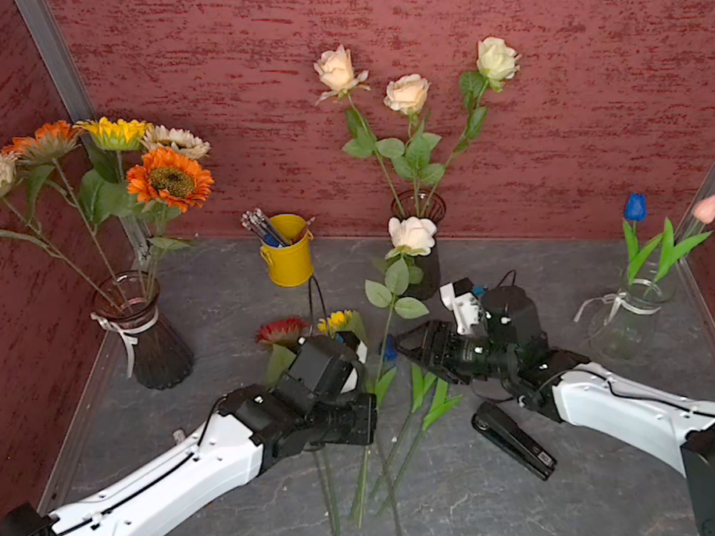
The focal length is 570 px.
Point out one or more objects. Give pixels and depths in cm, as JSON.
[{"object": "orange gerbera flower", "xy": [52, 141], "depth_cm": 74.6}, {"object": "pink tulip", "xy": [674, 248], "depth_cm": 92.0}, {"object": "cream gerbera flower", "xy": [159, 136], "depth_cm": 79.8}, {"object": "blue tulip in vase", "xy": [635, 204], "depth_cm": 88.2}, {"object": "clear glass vase with ribbon", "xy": [630, 313], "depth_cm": 96.4}, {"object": "black stapler", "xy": [489, 419], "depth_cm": 91.9}]
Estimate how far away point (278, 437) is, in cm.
57.1
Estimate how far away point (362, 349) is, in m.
0.784
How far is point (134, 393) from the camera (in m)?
0.993
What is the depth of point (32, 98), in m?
0.897
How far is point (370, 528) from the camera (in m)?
0.858
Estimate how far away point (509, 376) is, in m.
0.704
